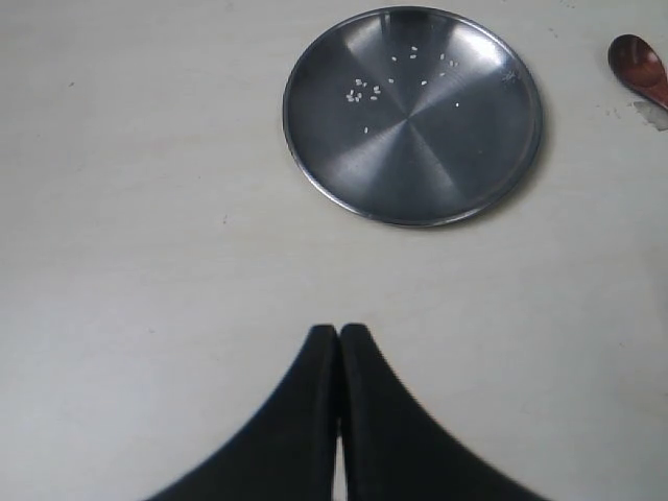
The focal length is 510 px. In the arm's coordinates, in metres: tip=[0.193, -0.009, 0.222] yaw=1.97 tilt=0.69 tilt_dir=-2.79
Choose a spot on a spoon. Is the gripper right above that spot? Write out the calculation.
Spoon: pixel (634, 62)
Spot straight below the gripper: (320, 389)
Error right in the picture ≈ 0.257 m
Error up in the picture ≈ 0.261 m
Picture right, in the arm's axes = (cos(yaw), sin(yaw)) = (cos(1.97), sin(1.97)) = (-0.389, 0.921)
Picture up, in the arm's axes = (-sin(yaw), cos(yaw)) = (-0.921, -0.389)
Move = error right · picture right + error up · picture up = 0.257 · (-0.389, 0.921) + 0.261 · (-0.921, -0.389) = (-0.340, 0.135) m
Target = tip + move = (0.193, -0.009) + (-0.340, 0.135) = (-0.147, 0.126) m
Distance to move = √((-0.340)² + 0.135²) = 0.366 m
Lined up (within 0.02 m)? 0.366 ≥ 0.02, so no
